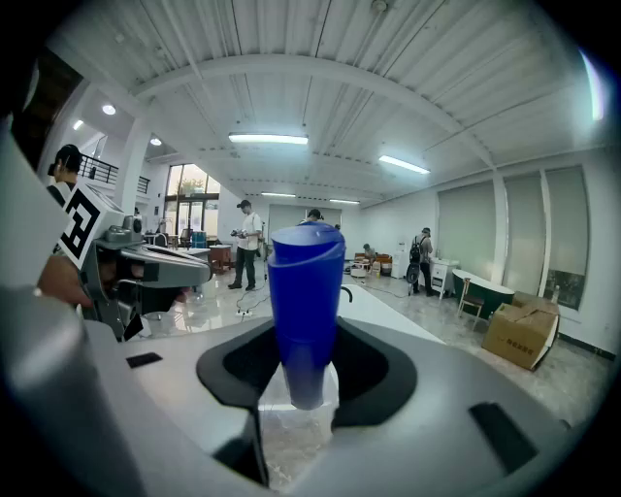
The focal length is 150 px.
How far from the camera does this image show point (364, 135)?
6.897 ft

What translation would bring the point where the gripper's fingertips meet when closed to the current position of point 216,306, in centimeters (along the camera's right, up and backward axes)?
(-155.7, -93.4, -197.9)

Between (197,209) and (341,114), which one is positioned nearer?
(341,114)

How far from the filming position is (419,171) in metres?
2.41

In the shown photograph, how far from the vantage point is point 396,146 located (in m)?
2.23

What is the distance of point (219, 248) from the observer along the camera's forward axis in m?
3.83

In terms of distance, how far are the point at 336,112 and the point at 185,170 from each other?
8.44 m

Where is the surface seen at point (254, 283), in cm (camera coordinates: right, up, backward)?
(-124.3, -81.7, -303.2)

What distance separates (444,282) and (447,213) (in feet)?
5.86

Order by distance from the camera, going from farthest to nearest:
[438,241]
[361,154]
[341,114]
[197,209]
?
1. [197,209]
2. [438,241]
3. [361,154]
4. [341,114]

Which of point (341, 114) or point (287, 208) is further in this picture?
point (287, 208)

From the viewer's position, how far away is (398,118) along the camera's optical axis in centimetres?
155.5

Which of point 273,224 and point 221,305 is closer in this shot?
point 221,305

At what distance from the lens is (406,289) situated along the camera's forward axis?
3.33m

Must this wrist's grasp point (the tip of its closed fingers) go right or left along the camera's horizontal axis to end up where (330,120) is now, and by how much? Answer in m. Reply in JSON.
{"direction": "right", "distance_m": 0.286}

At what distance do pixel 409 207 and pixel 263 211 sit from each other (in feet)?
18.65

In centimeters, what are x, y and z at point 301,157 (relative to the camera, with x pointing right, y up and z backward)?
(-23.5, 194.4, -295.0)

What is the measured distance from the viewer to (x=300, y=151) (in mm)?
2801

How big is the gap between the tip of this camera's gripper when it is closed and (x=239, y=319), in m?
2.21

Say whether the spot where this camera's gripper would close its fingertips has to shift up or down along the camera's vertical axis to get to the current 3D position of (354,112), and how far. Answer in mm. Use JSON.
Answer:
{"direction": "up", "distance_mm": 1929}

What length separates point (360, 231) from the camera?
657.2 centimetres

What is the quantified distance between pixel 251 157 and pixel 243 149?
33.9 centimetres

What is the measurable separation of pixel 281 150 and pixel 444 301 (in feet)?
15.67

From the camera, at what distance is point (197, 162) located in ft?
8.73

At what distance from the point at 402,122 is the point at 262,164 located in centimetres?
311.2

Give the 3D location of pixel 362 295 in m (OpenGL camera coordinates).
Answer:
(0.577, -0.565, -1.595)

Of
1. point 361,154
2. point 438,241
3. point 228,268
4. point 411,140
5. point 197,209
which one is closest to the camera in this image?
point 411,140
